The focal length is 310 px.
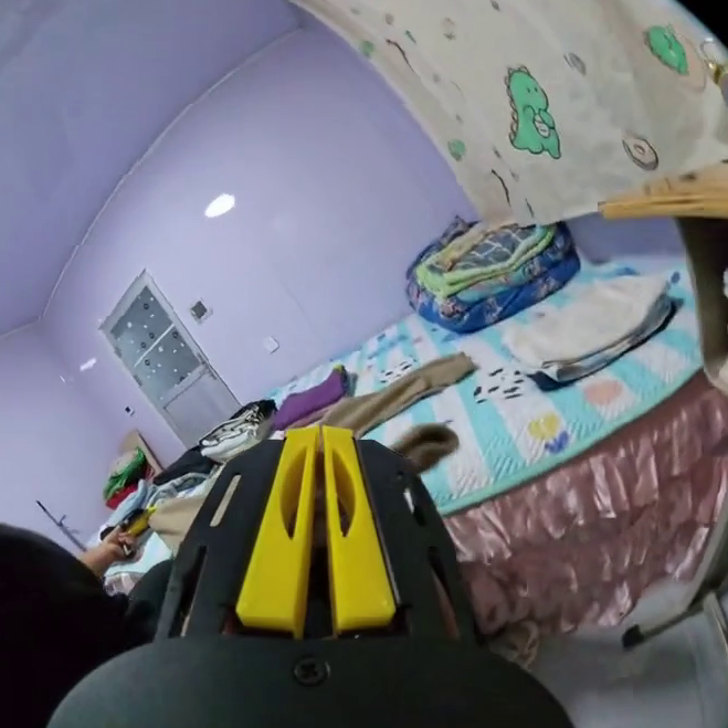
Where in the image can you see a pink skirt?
(602, 510)

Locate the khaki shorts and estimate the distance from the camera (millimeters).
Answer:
(403, 391), 949 millimeters

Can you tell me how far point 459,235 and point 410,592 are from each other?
1.998 metres

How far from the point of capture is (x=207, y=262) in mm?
2117

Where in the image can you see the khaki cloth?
(429, 440)

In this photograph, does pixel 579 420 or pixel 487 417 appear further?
pixel 487 417

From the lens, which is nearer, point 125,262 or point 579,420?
point 579,420

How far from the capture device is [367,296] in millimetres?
2105

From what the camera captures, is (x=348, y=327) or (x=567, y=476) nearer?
(x=567, y=476)

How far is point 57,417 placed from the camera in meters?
2.183

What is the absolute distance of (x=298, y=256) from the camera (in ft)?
6.791

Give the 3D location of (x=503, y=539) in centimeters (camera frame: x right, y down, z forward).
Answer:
(26.1, 29.4, 47.4)

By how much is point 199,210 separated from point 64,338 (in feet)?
7.217

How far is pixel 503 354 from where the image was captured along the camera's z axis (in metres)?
0.876

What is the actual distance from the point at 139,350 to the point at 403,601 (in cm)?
311.4

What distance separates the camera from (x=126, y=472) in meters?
2.339

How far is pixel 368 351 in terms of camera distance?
1.836 meters

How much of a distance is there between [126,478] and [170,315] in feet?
5.437

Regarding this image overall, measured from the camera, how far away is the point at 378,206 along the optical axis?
1.945 metres

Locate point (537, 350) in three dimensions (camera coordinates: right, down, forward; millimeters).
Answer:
(388, -44, 660)
